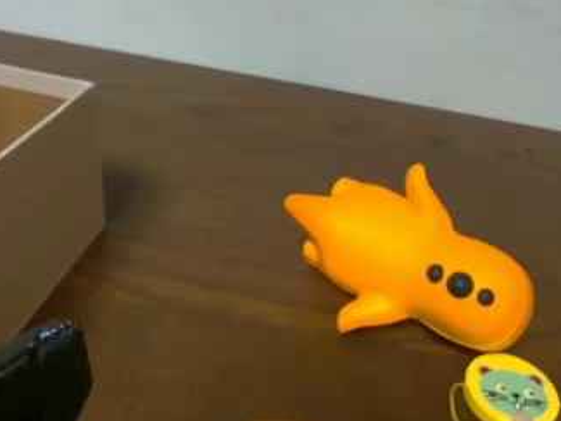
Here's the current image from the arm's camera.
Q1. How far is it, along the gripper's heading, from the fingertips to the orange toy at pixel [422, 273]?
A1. 180 millimeters

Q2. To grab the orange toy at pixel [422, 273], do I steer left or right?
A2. right

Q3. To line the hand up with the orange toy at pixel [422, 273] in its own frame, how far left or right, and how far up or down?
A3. right 40 millimeters, down 107 millimeters

